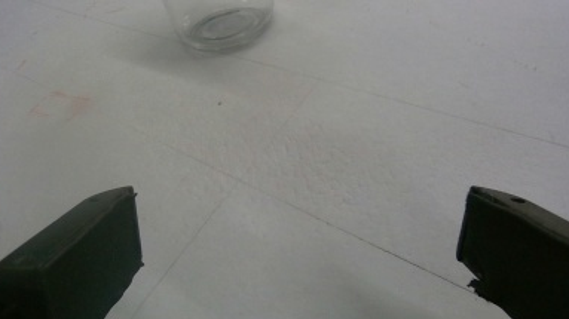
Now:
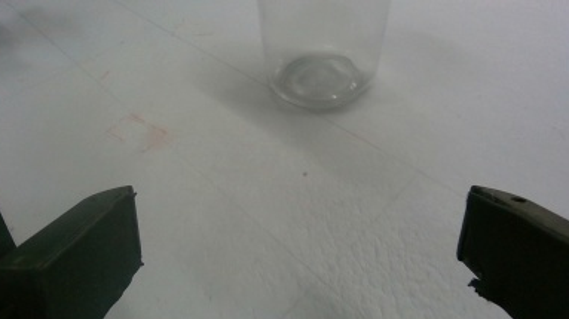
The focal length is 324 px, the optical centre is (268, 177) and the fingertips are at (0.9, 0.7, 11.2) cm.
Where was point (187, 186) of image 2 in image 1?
[114, 137]
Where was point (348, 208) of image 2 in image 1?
[260, 121]
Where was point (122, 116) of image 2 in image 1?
[44, 95]
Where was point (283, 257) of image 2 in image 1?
[205, 171]
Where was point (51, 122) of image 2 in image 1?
out of view
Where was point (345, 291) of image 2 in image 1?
[262, 185]
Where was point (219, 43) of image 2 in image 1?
[130, 15]
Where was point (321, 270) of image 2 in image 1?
[240, 174]
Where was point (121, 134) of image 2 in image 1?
[45, 110]
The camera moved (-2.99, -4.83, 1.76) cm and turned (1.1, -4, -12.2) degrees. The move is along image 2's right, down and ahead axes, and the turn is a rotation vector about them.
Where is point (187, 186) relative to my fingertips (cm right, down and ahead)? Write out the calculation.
Match in image 1: (114, 137)
Lens distortion: small
Corrected for the turn = (114, 137) rotated by (-1.1, 4, 12.2) degrees = (152, 116)
Shift in y = 116 − 186 = -70 px
Pixels from centre = 116 − 177 = -61 px
Depth = (focal length × move down − pixels from centre × move ahead) ÷ shift = (324 × (-4.83) − (-61) × 1.76) ÷ (-70) = (-1564.92 − (-107.36)) ÷ (-70) = -1457.56 ÷ (-70) = 20.8 cm
Right of the camera = (x − centre x) × depth ÷ focal length = (187 − 268) × 20.8 ÷ 324 = -5.2 cm
Down from the camera = (y − centre y) × depth ÷ focal length = (186 − 177) × 20.8 ÷ 324 = 0.6 cm
Offset = (right, down, depth) − fingertips = (-5.2, 0.6, 20.8) − (0.9, 0.7, 11.2) = (-6.1, -0.1, 9.6) cm
Would the fingertips close on that exact spot? no
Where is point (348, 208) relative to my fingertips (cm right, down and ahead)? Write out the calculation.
Match in image 1: (260, 121)
Lens distortion: small
Corrected for the turn = (260, 121) rotated by (-1.1, 4, 12.2) degrees = (294, 129)
Shift in y = 129 − 208 = -79 px
Pixels from centre = 129 − 177 = -48 px
Depth = (focal length × move down − pixels from centre × move ahead) ÷ shift = (324 × (-4.83) − (-48) × 1.76) ÷ (-79) = (-1564.92 − (-84.48)) ÷ (-79) = -1480.44 ÷ (-79) = 18.7 cm
Right of the camera = (x − centre x) × depth ÷ focal length = (348 − 268) × 18.7 ÷ 324 = 4.6 cm
Down from the camera = (y − centre y) × depth ÷ focal length = (208 − 177) × 18.7 ÷ 324 = 1.8 cm
Offset = (right, down, depth) − fingertips = (4.6, 1.8, 18.7) − (0.9, 0.7, 11.2) = (3.7, 1.1, 7.5) cm
Would the fingertips close on that exact spot? no
